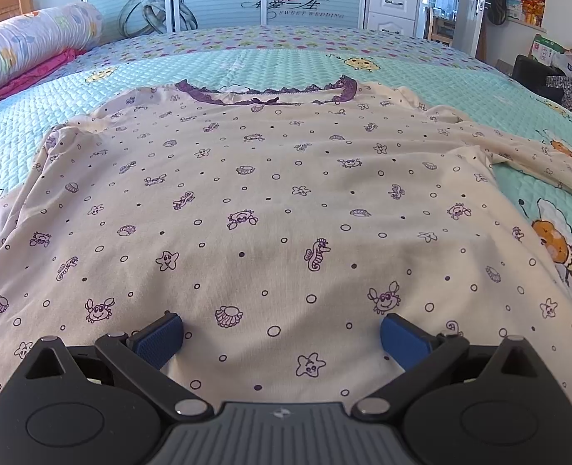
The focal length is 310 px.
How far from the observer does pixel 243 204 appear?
0.639ft

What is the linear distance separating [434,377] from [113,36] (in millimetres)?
2615

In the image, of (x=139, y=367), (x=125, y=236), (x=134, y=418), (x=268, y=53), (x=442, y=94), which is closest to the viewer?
(x=134, y=418)

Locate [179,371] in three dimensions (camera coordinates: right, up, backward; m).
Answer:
(-0.046, -0.060, -0.119)

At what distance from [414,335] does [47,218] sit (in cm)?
23.5

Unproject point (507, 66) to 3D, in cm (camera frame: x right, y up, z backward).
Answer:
(167.0, 126.5, -164.4)

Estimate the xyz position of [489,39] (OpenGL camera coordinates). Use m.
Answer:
(1.691, 1.612, -1.788)

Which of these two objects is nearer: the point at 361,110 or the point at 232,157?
the point at 232,157

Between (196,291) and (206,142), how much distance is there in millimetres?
161

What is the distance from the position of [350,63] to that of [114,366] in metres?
0.635

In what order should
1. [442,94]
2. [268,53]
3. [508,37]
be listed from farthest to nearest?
[508,37], [268,53], [442,94]

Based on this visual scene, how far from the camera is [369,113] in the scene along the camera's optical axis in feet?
1.058

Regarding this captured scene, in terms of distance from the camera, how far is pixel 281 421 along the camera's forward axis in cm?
5.3

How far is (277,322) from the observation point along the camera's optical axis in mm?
136

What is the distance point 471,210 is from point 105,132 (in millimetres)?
357

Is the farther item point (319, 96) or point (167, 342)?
point (319, 96)

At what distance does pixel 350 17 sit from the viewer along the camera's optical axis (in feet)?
5.536

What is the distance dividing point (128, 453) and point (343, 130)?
29.3cm

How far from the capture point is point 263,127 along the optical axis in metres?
0.285

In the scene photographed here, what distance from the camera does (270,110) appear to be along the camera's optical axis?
31.4 centimetres

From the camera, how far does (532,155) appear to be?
0.888 ft

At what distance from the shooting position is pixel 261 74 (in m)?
0.459

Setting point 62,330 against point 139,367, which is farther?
point 62,330
